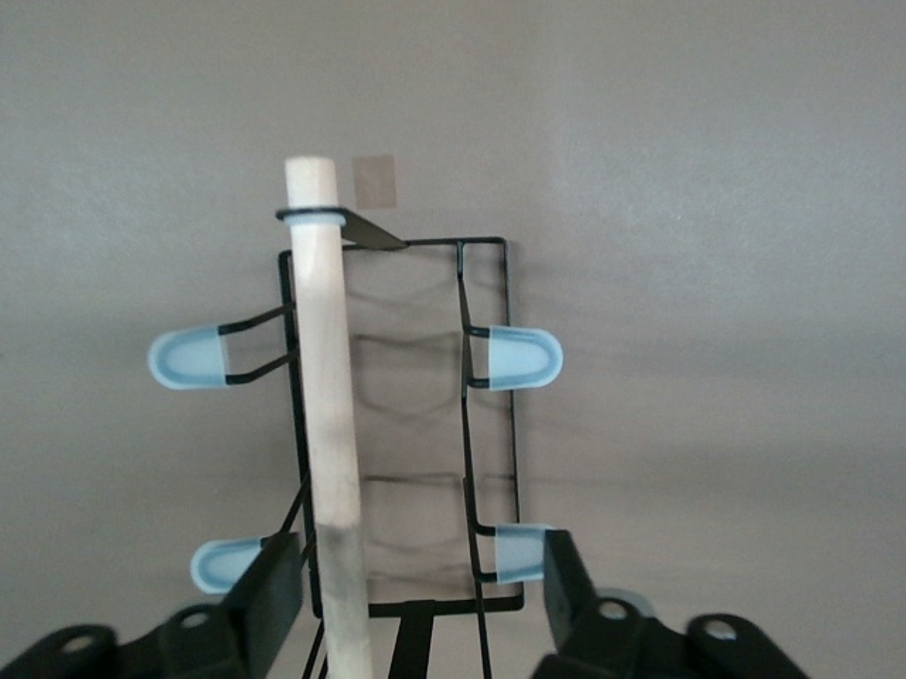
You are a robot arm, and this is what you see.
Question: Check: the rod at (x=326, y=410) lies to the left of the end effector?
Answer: yep

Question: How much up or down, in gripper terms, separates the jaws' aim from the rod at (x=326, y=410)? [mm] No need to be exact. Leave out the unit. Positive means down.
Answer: -46

